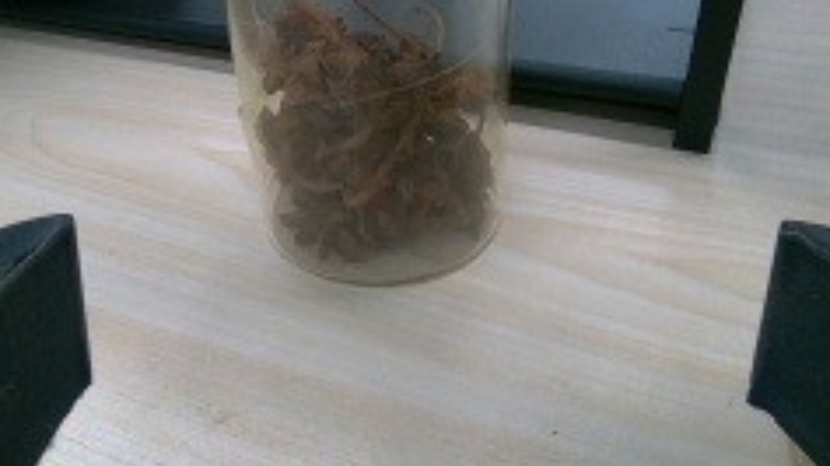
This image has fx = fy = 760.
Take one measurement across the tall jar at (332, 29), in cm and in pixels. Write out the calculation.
Actual size ≈ 6.0 cm
Edges: (232, 29), (506, 29)
Apparent size = 506 - 232 = 274 px
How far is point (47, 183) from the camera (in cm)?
23.5
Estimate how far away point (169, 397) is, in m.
0.165
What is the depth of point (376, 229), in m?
0.179
